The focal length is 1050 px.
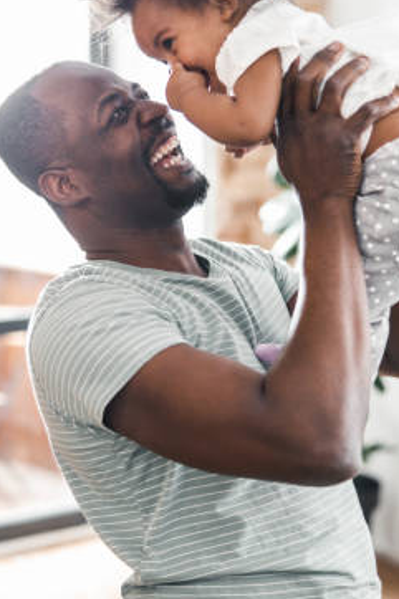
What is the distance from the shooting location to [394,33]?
116 cm

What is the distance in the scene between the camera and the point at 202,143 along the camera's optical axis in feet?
13.7

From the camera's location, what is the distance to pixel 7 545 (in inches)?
169

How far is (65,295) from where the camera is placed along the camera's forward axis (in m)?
1.09

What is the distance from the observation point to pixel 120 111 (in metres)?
1.23

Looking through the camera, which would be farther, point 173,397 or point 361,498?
point 361,498

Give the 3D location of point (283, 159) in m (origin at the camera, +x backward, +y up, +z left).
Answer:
(-1.09, 0.14, -0.09)

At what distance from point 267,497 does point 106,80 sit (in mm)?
530

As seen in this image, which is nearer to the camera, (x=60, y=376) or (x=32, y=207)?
(x=60, y=376)

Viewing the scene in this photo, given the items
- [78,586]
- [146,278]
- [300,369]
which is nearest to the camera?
[300,369]

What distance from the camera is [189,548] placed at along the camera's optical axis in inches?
41.2

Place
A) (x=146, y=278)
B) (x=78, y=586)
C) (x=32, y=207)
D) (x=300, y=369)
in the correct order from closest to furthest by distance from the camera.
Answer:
(x=300, y=369), (x=146, y=278), (x=78, y=586), (x=32, y=207)

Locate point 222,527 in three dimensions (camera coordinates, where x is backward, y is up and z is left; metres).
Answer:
(-1.05, -0.23, -0.02)

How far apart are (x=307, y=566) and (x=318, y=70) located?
507 millimetres

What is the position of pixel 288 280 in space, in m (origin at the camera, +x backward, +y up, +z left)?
(-1.33, 0.02, -0.11)

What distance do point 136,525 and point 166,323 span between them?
0.21 metres

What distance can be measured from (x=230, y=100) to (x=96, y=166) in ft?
0.58

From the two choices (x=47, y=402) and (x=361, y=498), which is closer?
(x=47, y=402)

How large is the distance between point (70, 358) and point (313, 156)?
313 millimetres

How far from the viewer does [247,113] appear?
1142 millimetres

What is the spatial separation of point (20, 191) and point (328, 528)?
365 cm

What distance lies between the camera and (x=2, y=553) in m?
4.26

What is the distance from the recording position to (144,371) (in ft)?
3.23
